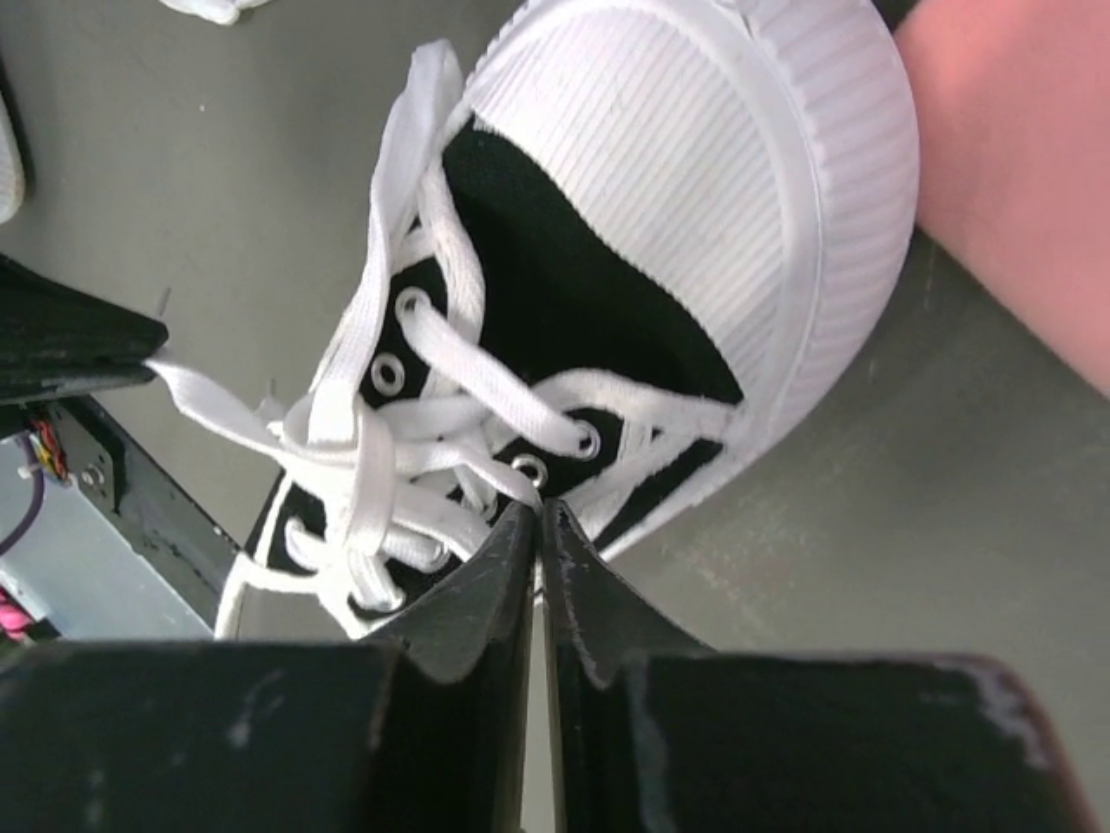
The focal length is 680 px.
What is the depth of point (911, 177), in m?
0.11
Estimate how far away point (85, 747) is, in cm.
3.0
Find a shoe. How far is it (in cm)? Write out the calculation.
Pixel: (637, 242)
Edges: (177, 405), (916, 169)
Size in the image = sqrt((916 - 177)^2 + (405 - 169)^2) = 776 px
Physical size ≈ 15.0 cm
Distance from the camera = focal length * physical size / size in the image = 680 * 15.0 / 776 = 13.1 cm
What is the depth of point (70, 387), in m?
0.14
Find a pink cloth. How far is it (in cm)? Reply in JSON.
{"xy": [1008, 73], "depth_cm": 10.1}
